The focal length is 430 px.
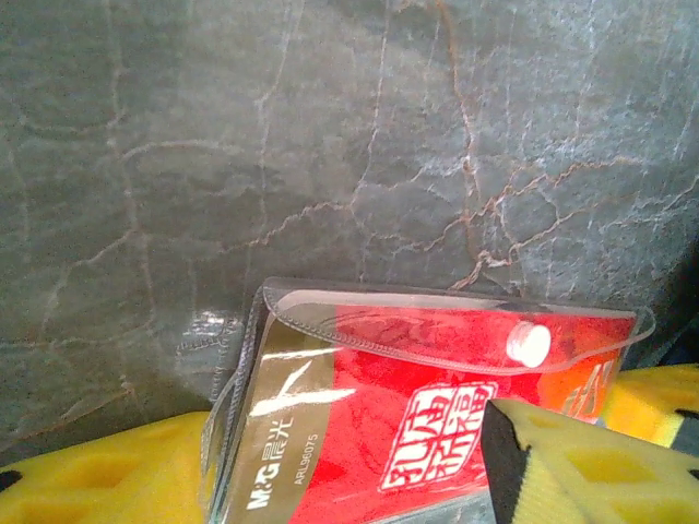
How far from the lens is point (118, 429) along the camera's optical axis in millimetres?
83

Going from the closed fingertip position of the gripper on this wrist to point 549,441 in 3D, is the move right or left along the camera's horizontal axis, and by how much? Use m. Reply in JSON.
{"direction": "right", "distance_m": 0.033}

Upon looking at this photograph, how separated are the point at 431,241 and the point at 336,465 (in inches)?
2.40

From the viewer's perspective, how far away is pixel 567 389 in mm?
154

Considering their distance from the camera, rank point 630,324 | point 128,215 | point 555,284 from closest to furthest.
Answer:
point 128,215, point 555,284, point 630,324

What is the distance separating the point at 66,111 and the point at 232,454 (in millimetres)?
72

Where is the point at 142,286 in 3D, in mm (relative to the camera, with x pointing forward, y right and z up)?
(75, -35, -4)

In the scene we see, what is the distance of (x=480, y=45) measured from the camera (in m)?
0.089

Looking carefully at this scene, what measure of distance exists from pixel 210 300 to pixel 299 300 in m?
0.018

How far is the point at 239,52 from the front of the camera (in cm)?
6.8

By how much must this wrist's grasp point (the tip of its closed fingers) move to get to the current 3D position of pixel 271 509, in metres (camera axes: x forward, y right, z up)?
(0.009, -0.019, -0.024)

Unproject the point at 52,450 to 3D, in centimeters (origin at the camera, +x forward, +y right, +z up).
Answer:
(7.8, -5.4, -3.4)

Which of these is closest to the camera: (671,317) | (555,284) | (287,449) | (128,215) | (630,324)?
(128,215)

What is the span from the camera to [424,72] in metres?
0.085

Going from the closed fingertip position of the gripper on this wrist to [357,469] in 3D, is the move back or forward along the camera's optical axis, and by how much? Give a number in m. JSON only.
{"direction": "forward", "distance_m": 0.018}

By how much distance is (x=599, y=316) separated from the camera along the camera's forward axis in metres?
0.156

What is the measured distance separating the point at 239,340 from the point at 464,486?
0.324 ft

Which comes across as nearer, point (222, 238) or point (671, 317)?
point (222, 238)

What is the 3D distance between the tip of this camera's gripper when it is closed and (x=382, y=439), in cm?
2.4

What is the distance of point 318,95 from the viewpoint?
0.077 meters

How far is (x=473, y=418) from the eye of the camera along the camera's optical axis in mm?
127

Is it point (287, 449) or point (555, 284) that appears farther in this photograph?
point (555, 284)

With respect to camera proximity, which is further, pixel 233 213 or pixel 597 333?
pixel 597 333

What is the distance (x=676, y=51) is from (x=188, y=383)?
15.6 cm

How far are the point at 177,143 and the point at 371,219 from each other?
42 millimetres

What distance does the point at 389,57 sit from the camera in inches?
3.16

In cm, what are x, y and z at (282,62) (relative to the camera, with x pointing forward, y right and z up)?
(7.2, -1.0, 3.4)
